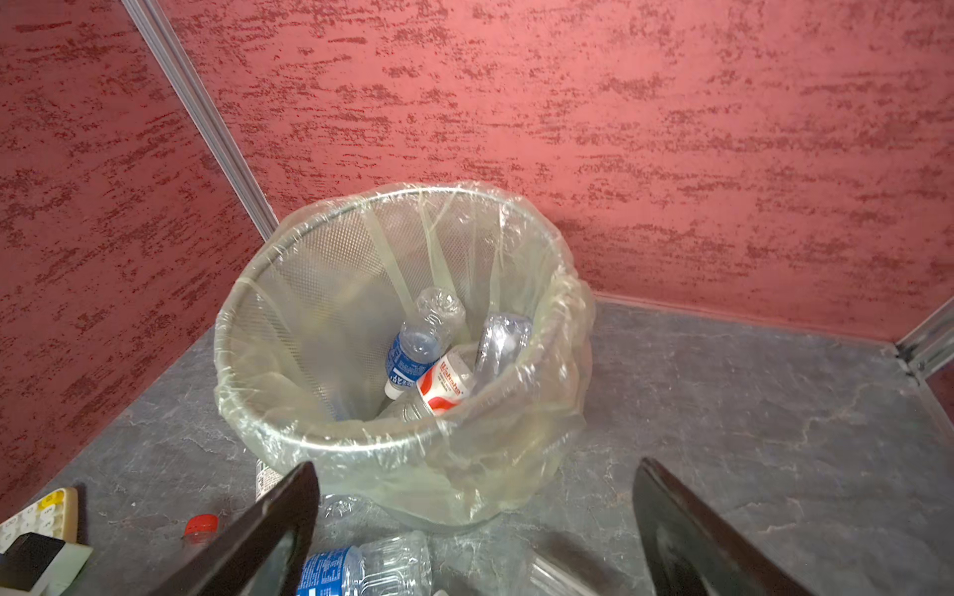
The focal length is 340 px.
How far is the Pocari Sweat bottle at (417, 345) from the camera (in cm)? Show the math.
Actual size ≈ 15.6 cm
Endpoints: (386, 395), (451, 293)
Size in pixels = √((451 - 386)² + (395 - 293)²) = 121 px
Distance = focal length × actual size / size in pixels = 340 × 15.6 / 121 = 43.8 cm
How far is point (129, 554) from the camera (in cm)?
40.1
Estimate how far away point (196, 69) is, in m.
0.597
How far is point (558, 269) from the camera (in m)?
0.244
